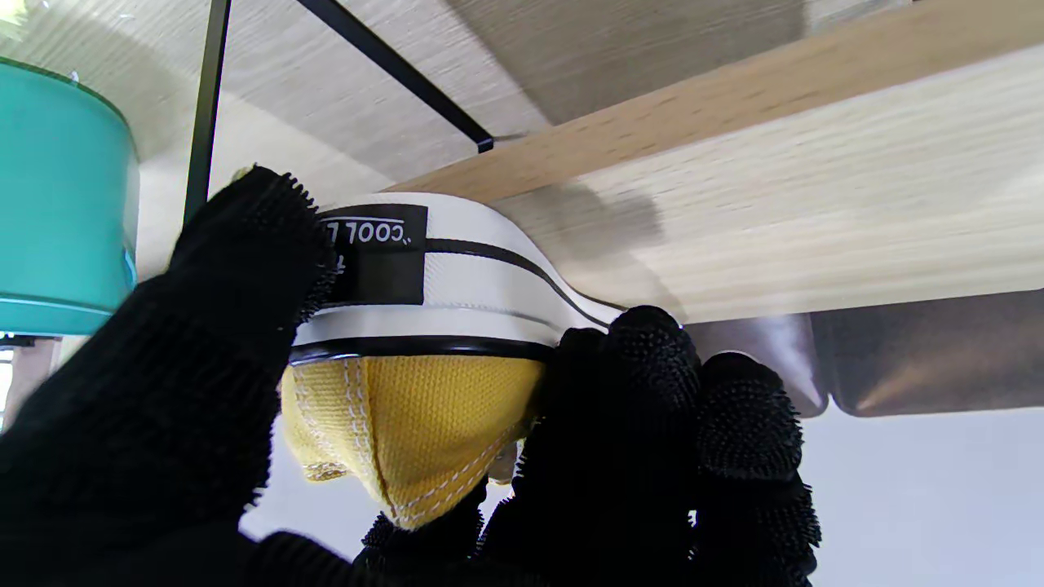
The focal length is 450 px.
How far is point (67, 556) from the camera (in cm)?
4.5
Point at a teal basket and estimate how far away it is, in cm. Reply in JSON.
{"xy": [67, 143], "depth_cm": 26.1}
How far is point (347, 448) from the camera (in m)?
0.09
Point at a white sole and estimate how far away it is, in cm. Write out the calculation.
Position in the image: (498, 308)
Edge pixels: (453, 197), (456, 353)
Apparent span = √((456 - 453)² + (353 - 197)²) = 156 px
Real span ≈ 3.5 cm
Distance from the camera = focal length · real span / apparent span = 450 · 3.5 / 156 = 10.1 cm
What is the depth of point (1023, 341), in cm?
20.2
